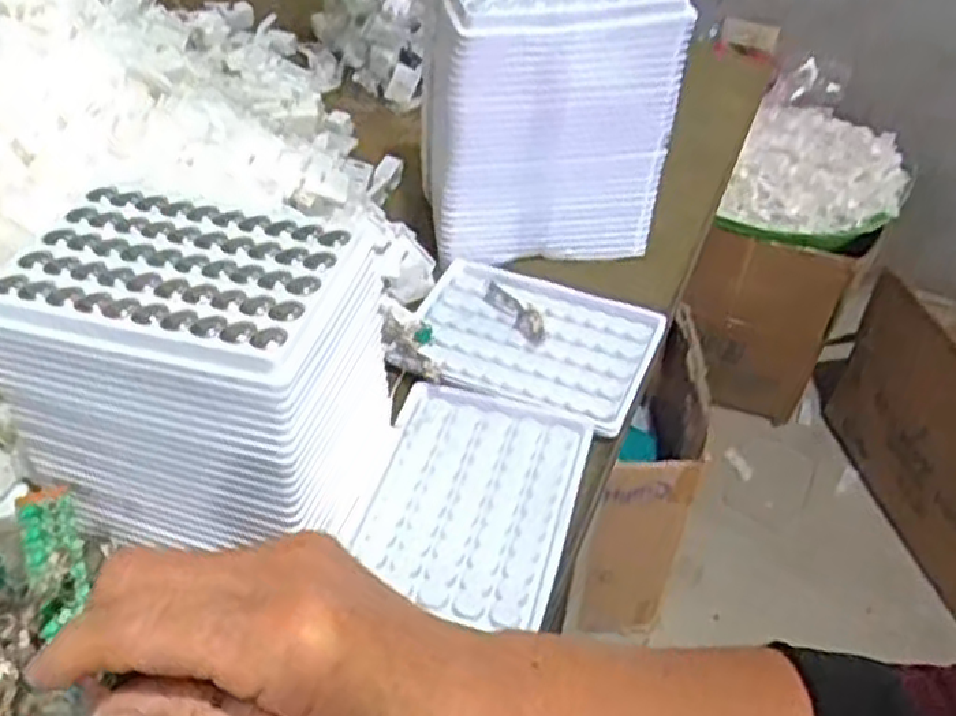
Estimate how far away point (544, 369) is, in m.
0.522
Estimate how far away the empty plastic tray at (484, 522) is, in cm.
45.2
